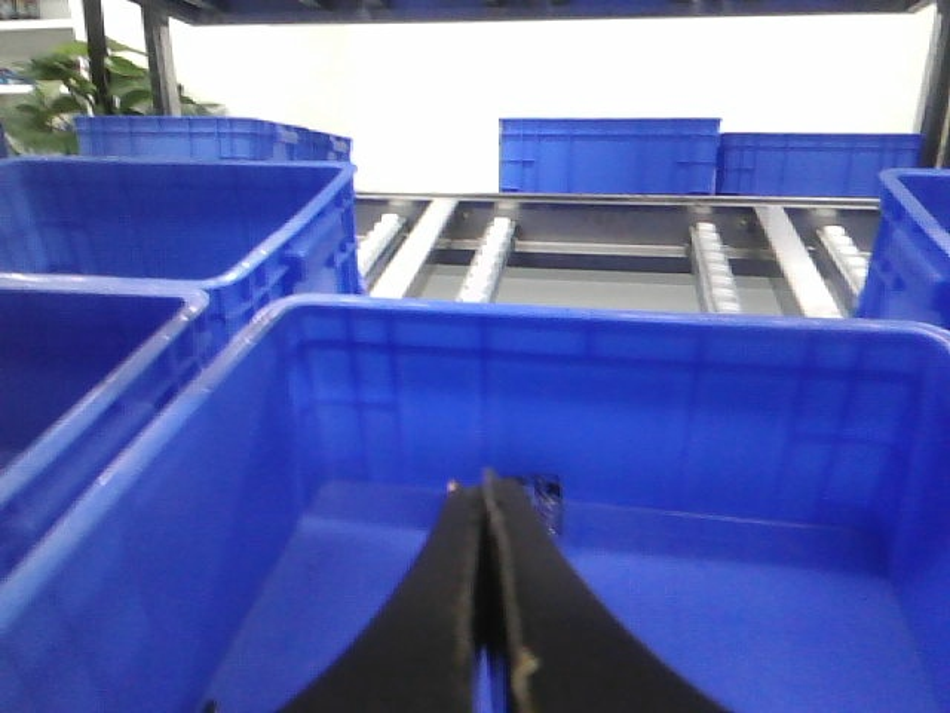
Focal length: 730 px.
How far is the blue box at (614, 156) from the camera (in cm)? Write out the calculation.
Physical size ≈ 42.2 cm
Edge pixels: (500, 156), (716, 156)
Size in the image = 716 - 500 = 216 px
Distance = focal length · physical size / size in the image = 730 · 42.2 / 216 = 142.6 cm
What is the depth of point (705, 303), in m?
0.87
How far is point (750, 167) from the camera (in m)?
1.73
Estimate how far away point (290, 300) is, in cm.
49.6
